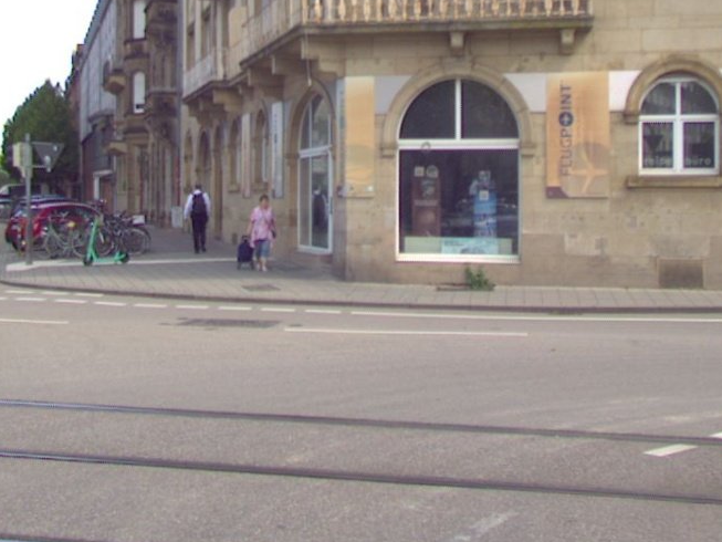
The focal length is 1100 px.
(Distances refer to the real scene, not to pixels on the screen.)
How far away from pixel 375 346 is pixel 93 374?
4.34m

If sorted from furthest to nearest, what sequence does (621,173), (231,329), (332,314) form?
(621,173) → (332,314) → (231,329)

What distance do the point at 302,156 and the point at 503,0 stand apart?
6972mm

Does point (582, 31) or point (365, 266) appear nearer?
point (582, 31)

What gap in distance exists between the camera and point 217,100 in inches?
1180

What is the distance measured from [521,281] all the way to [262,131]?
10.6 metres

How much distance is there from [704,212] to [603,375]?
9480mm

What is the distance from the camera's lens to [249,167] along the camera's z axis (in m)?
29.2

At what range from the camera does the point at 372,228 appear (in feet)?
67.7

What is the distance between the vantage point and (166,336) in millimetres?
15123

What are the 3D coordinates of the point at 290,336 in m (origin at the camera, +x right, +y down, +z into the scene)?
(-0.99, 0.88, 15.33)

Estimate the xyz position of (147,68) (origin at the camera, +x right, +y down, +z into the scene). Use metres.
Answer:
(-10.44, -9.63, 52.86)

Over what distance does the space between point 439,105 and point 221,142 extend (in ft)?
46.1

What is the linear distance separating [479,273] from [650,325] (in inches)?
142

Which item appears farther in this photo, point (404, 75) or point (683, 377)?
point (404, 75)

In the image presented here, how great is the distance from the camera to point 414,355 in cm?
1296

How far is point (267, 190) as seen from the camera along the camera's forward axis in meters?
27.2

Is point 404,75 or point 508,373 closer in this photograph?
point 508,373

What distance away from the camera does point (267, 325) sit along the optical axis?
17.2m

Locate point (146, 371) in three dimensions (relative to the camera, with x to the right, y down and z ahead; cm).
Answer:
(-218, 99, 1119)

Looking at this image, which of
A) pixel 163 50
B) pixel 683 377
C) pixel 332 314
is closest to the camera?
pixel 683 377

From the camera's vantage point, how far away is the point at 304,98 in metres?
23.3

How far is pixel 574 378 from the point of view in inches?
429
